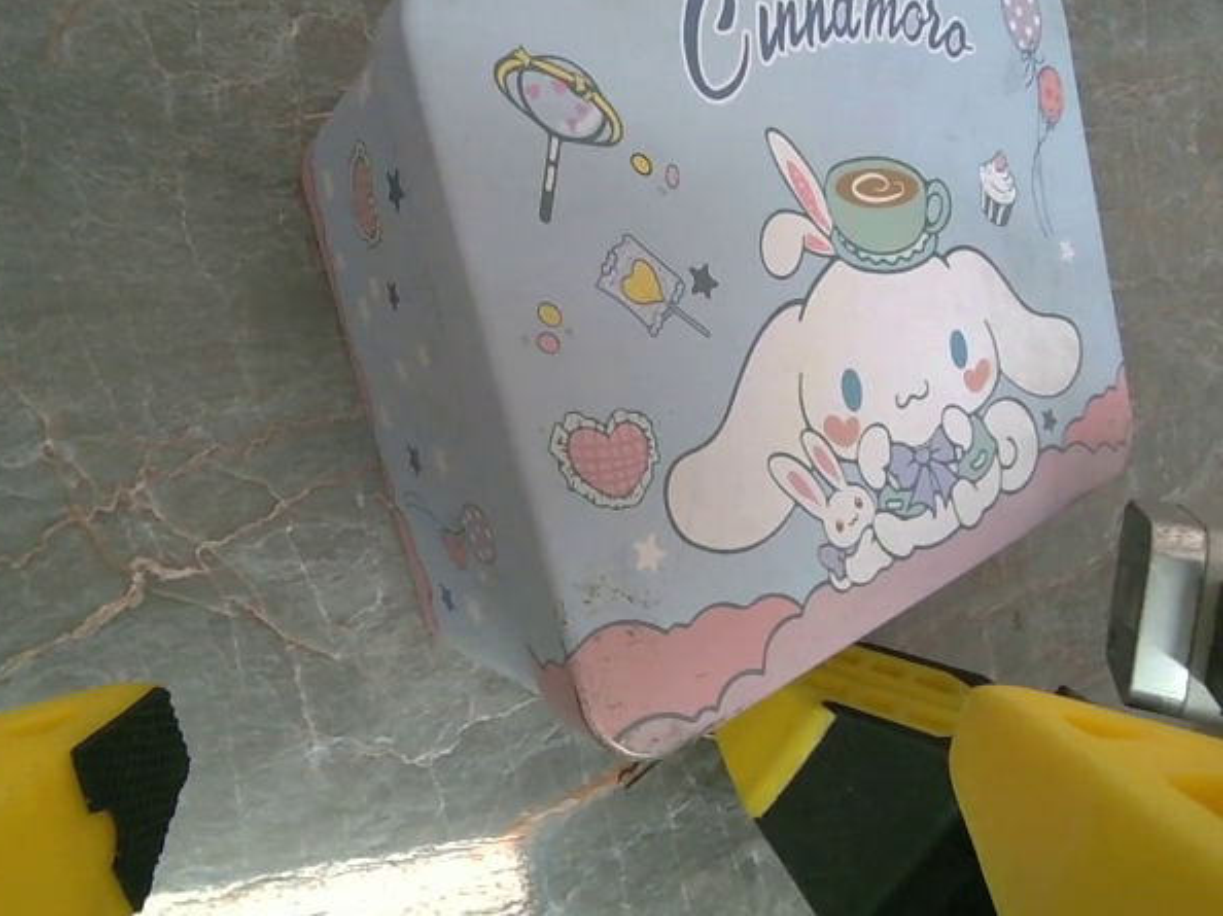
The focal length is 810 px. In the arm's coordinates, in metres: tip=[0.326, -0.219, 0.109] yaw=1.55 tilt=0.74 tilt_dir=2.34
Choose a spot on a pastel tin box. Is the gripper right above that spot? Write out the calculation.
Pastel tin box: at (713, 245)
Where the gripper would land: (327, 604)
Gap right in the picture ≈ 0.044 m
Gap up in the picture ≈ 0.066 m
Picture right, in the arm's axes = (cos(yaw), sin(yaw)) = (cos(1.55), sin(1.55)) = (0.021, 1.000)
Picture up, in the arm's axes = (-sin(yaw), cos(yaw)) = (-1.000, 0.021)
Move = gap right × picture right + gap up × picture up = 0.044 × (0.021, 1.000) + 0.066 × (-1.000, 0.021) = (-0.065, 0.045) m
Goal = tip + move = (0.326, -0.219) + (-0.065, 0.045) = (0.261, -0.174) m
Length of the move = √((-0.065)² + 0.045²) = 0.079 m
Lined up (within 0.02 m)? 0.079 ≥ 0.02, so no
